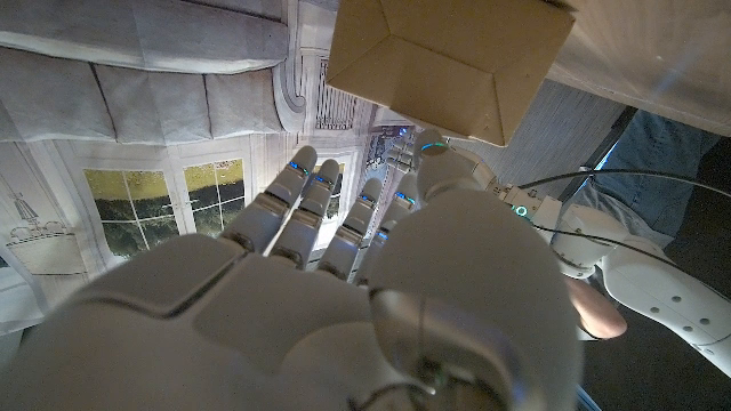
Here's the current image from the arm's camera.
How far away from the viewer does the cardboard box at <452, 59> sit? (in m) 0.173
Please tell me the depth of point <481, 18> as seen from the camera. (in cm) 16.1
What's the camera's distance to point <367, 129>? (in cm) 91.4
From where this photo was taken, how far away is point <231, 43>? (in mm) 576
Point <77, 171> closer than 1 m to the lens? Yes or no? yes
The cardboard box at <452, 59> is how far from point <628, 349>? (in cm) 218.3
